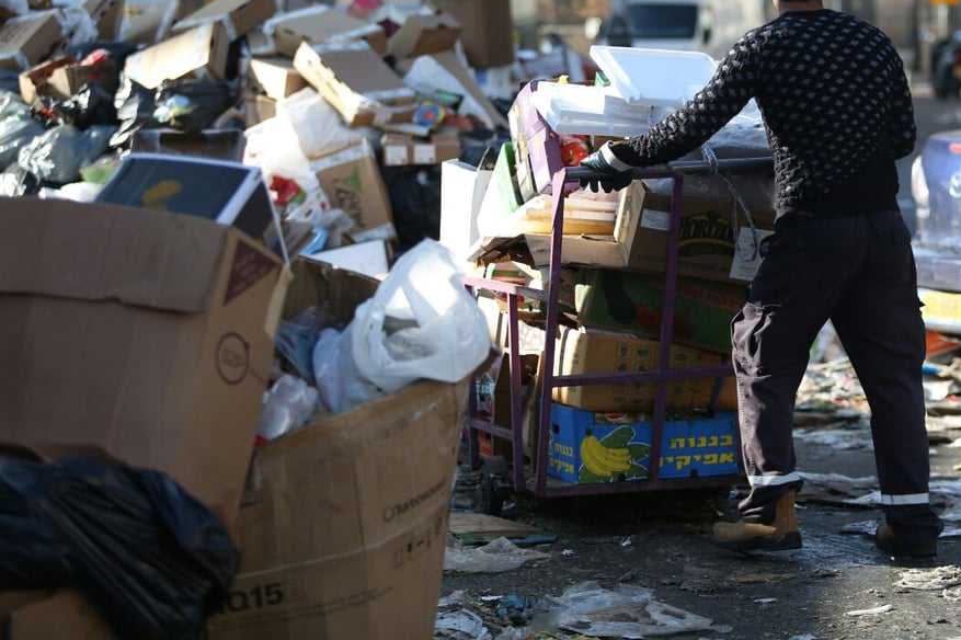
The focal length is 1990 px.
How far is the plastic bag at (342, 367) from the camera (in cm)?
453.1
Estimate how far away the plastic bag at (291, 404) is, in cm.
435.5
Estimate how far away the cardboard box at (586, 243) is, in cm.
601.6
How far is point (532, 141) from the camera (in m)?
6.168
